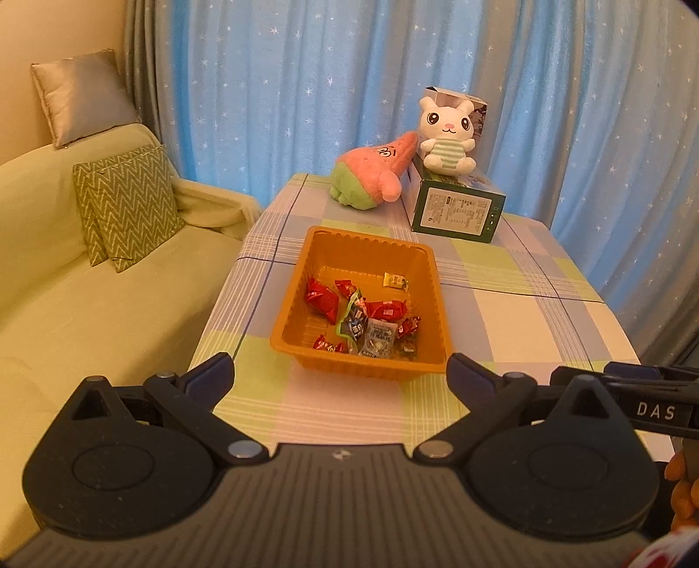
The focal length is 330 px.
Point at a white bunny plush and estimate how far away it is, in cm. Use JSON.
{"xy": [448, 129], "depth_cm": 62.4}
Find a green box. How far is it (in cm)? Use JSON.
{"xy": [445, 206], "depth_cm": 67.8}
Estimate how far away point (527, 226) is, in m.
0.847
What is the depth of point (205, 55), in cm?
99.1
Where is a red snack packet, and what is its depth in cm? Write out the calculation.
Position in the image: (319, 294)
Edges: (307, 285), (337, 311)
Size in the image = √((337 − 307)² + (311 − 285)²) = 40 px
Physical size ≈ 5.6 cm
Depth = focal length × physical size / size in the image = 330 × 5.6 / 40 = 46.2 cm
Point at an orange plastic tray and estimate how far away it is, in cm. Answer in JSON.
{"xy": [333, 255], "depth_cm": 56.5}
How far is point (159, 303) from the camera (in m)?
0.889
